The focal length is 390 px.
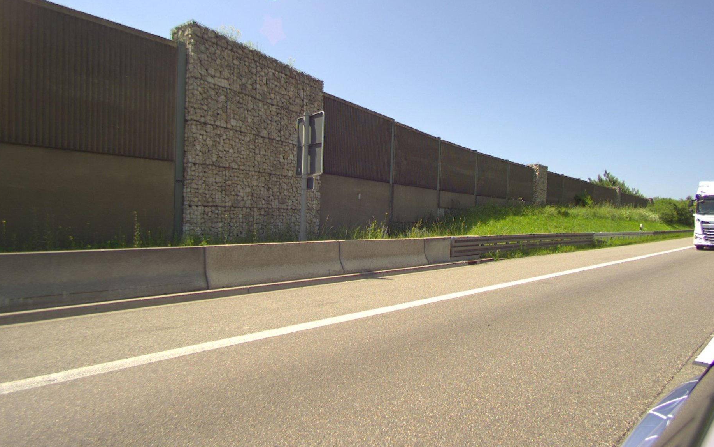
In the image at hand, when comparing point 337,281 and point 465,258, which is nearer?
point 337,281

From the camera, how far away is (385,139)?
17.0 m

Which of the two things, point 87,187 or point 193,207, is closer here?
point 87,187

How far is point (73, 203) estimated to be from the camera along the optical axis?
7.90m

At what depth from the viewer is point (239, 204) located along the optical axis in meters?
10.6

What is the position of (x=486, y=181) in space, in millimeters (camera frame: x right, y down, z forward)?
(8827, -2733, 26386)

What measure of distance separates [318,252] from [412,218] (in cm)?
1041

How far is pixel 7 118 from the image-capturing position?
712 cm

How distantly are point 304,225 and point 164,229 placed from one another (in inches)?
186

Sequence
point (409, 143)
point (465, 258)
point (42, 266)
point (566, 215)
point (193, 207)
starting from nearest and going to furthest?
1. point (42, 266)
2. point (193, 207)
3. point (465, 258)
4. point (409, 143)
5. point (566, 215)

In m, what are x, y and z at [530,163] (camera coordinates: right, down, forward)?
(14.71, -4.94, 32.93)

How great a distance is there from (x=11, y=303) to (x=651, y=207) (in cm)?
7472

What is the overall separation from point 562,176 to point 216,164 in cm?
3539

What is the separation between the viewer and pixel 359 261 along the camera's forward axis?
1037 centimetres

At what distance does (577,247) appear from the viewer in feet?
65.7

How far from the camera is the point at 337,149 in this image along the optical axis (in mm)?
14583

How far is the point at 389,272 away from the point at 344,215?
4.86 m

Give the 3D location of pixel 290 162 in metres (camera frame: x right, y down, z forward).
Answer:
(-2.12, -1.86, 12.22)

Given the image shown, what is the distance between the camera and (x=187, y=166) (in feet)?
30.8

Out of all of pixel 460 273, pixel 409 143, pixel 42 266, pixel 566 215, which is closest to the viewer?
pixel 42 266

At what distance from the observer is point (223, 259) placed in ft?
26.2

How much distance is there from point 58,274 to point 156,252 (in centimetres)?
149
